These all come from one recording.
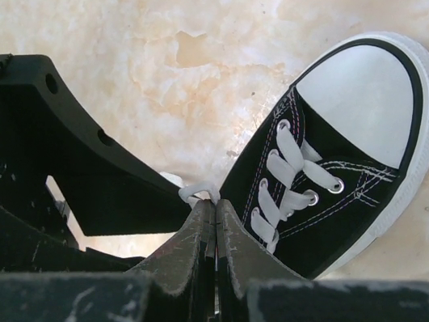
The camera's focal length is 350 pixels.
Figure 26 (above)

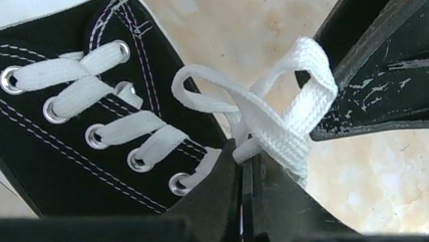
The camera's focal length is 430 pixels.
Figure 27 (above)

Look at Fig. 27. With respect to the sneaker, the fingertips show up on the right side of the frame.
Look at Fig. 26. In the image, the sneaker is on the right.
